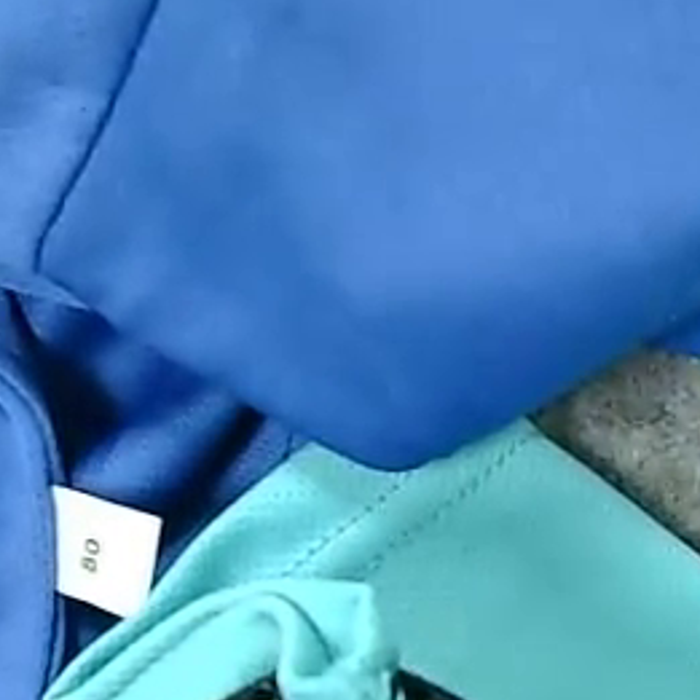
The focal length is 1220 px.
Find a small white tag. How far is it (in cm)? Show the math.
Location: (103, 540)
Edge pixels: (82, 598), (112, 504)
Size in pixels = sqrt((112 - 82)**2 + (598 - 504)**2) = 99 px
Physical size ~ 1.3 cm
Distance = focal length * physical size / size in pixels = 1220 * 1.3 / 99 = 16.0 cm
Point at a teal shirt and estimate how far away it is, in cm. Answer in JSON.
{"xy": [492, 569], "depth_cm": 16.1}
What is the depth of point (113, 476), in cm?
16.3
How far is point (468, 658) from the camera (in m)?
0.161
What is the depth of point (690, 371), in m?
0.183
